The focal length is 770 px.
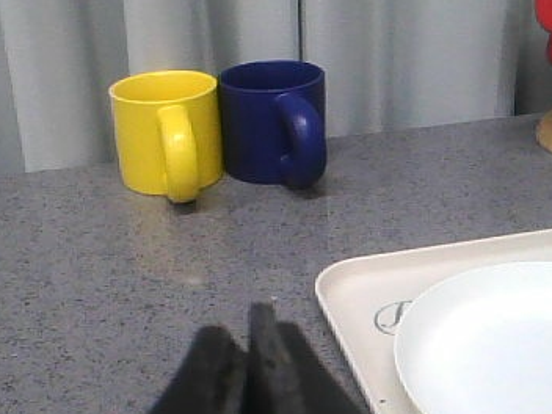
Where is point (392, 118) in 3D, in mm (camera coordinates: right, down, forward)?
(111, -85, 738)

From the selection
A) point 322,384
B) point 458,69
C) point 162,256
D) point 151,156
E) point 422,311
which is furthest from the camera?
point 458,69

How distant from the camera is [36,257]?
21.11 inches

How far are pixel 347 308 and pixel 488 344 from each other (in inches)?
3.27

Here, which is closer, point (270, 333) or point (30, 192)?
point (270, 333)

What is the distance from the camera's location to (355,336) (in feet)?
1.426

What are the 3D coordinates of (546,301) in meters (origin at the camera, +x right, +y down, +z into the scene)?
(0.153, 0.054, 0.446)

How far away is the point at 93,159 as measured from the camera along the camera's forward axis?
2.278 feet

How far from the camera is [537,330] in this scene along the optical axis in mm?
429

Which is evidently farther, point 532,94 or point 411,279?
point 532,94

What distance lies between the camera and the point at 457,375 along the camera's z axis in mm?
397

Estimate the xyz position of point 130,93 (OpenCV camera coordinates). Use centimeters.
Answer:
(-12.3, -9.6, 64.6)

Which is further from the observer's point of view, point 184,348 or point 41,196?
point 41,196

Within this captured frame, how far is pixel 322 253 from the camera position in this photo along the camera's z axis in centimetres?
52.5

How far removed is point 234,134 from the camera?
2.052 feet

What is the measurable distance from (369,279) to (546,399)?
0.137m

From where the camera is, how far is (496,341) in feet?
1.385

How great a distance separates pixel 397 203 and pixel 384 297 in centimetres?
13.5

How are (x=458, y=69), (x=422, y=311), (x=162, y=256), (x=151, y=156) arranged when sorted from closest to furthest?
(x=422, y=311) < (x=162, y=256) < (x=151, y=156) < (x=458, y=69)

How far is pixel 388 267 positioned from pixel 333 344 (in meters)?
0.084

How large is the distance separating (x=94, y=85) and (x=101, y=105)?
2.0cm

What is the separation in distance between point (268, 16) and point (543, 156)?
25.9 cm

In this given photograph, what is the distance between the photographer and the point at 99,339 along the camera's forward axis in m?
0.444
